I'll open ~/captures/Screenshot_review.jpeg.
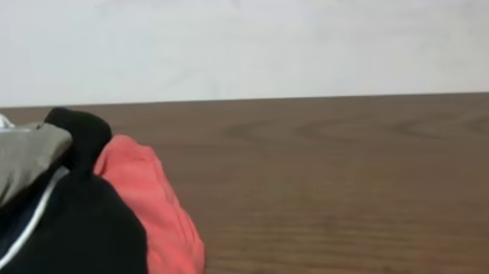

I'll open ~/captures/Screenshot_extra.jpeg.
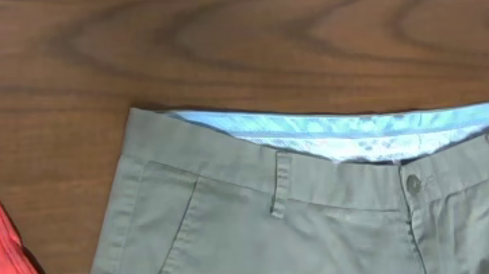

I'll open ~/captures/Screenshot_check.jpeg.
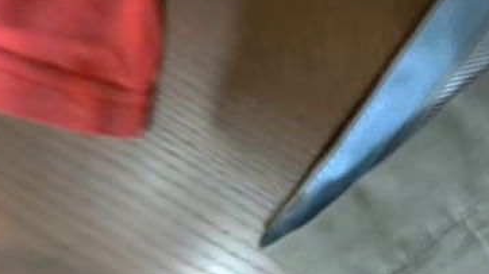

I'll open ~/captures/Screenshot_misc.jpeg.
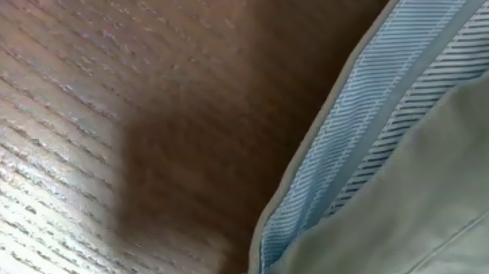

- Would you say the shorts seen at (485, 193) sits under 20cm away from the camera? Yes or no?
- yes
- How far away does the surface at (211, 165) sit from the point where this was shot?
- 11.1cm
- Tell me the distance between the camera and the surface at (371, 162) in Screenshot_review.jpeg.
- 46.0cm
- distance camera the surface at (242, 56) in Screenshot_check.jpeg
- 16.1cm
